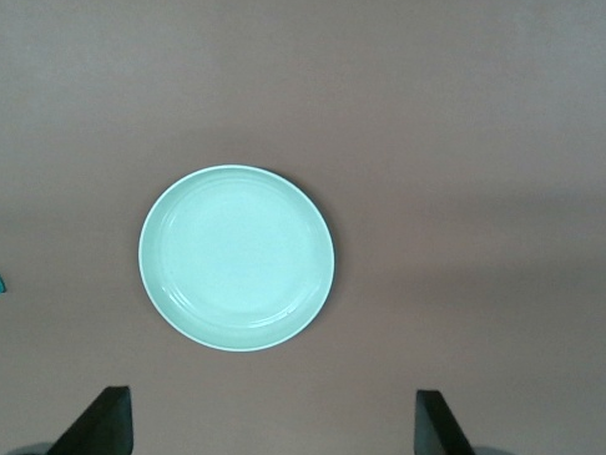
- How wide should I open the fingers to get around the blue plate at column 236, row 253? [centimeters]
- About 19.8 cm
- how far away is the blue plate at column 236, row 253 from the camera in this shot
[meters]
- About 0.508 m
